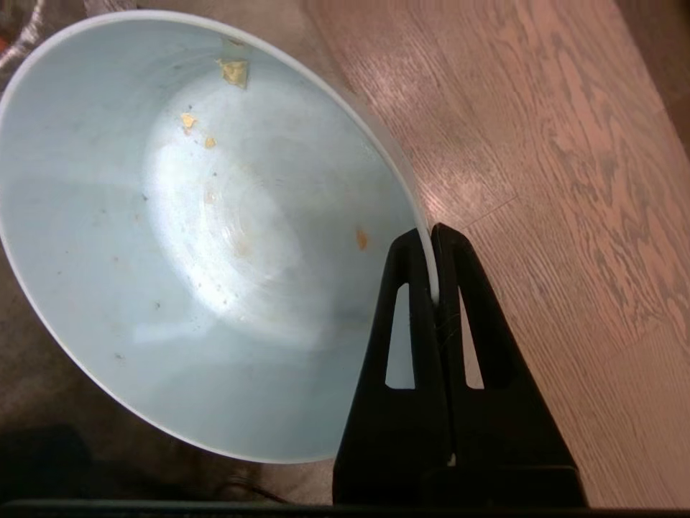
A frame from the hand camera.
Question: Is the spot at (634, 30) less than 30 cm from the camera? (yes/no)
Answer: No

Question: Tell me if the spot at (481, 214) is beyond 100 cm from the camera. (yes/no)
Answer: No

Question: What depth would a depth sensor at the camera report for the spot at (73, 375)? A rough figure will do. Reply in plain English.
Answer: 62 cm or so.

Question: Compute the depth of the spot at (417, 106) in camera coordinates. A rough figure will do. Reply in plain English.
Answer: It's about 65 cm away.

